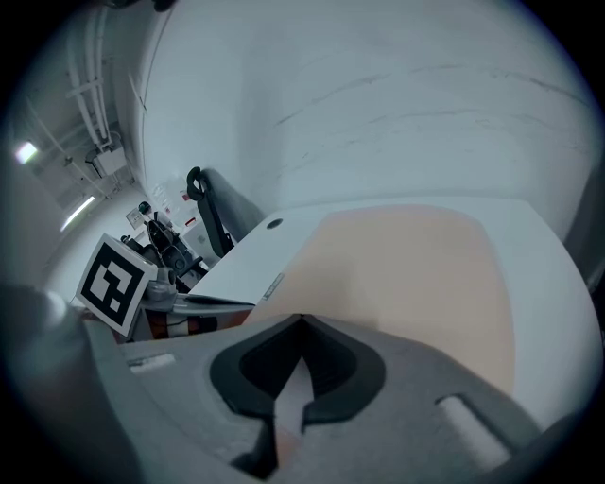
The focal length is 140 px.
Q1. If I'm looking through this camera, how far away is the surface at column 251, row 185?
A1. approx. 64.3 centimetres

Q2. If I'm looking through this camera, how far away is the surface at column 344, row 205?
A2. approx. 44.7 centimetres

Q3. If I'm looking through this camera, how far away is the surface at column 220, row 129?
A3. approx. 49.0 centimetres

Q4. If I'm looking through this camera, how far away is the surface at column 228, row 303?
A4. approx. 15.5 centimetres

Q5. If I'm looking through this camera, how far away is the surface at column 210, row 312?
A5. approx. 12.0 centimetres

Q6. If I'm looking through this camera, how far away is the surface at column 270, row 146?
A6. approx. 45.9 centimetres

